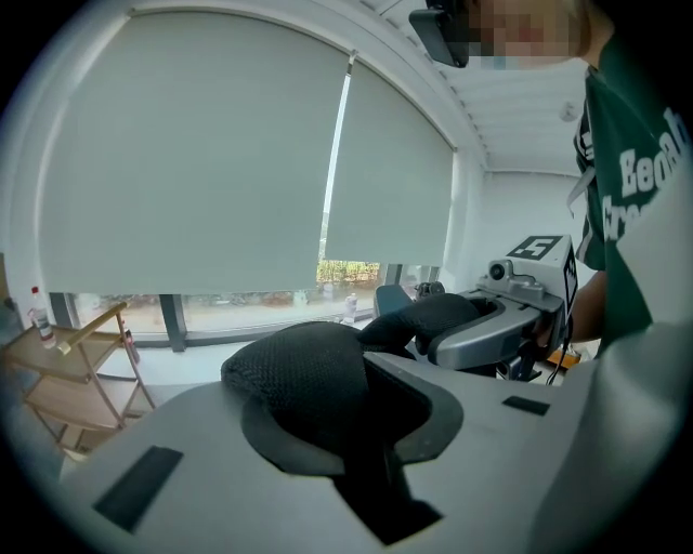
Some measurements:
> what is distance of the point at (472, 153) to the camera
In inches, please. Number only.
70.9
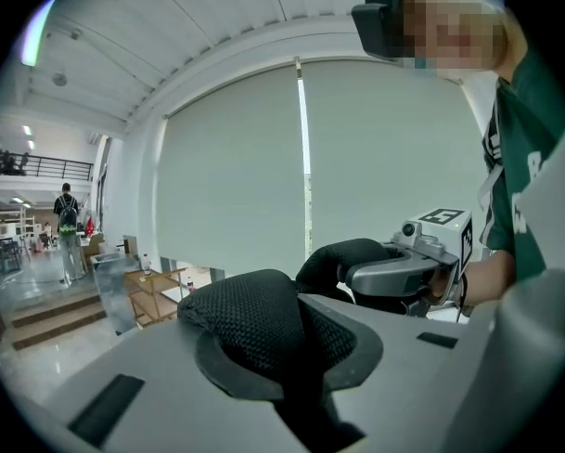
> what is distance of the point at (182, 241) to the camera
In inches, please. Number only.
49.8
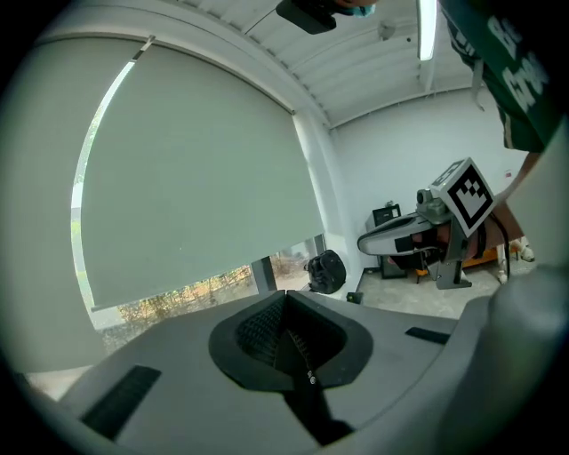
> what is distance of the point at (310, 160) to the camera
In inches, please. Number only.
63.9
